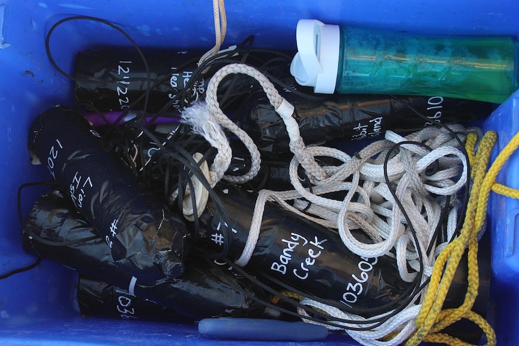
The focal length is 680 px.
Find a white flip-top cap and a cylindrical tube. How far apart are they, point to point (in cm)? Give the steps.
White flip-top cap: pixel (316, 55), depth: about 66.5 cm
Cylindrical tube: pixel (351, 116), depth: about 69.5 cm
Offset in the image plane: about 6.8 cm
Depth offset = 69.5 - 66.5 = 3.0 cm
Total distance = sqrt(offset in the image plane^2 + depth offset^2) = sqrt(6.8^2 + 3.0^2) = 7.4 cm
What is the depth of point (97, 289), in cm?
72.3
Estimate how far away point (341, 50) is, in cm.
67.9
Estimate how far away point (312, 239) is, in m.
0.665
